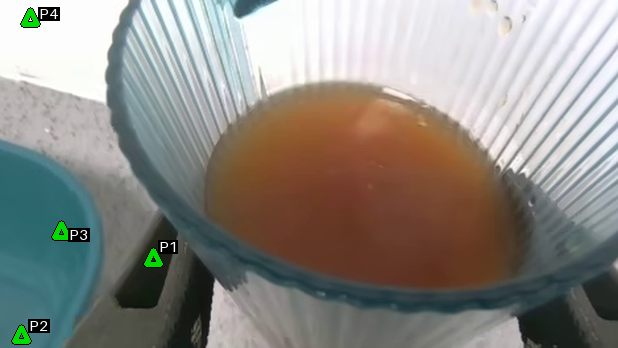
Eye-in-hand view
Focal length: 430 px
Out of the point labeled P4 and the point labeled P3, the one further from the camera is the point labeled P4.
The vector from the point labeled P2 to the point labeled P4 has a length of 21 centimeters.
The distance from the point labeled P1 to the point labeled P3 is 17 centimeters.
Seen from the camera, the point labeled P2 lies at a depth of 23 centimeters.
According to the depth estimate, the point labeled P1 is 9 centimeters from the camera.
